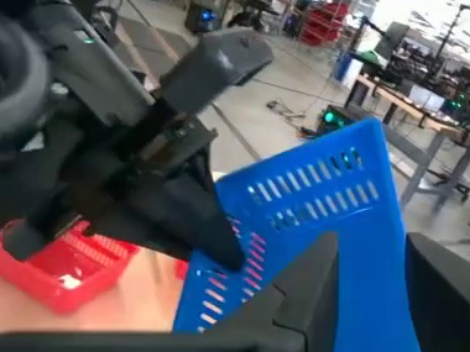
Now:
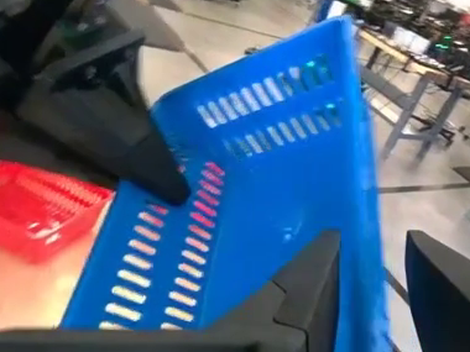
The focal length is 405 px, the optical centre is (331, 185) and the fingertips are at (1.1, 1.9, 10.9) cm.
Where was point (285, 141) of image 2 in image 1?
[320, 215]
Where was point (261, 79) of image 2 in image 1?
[304, 165]
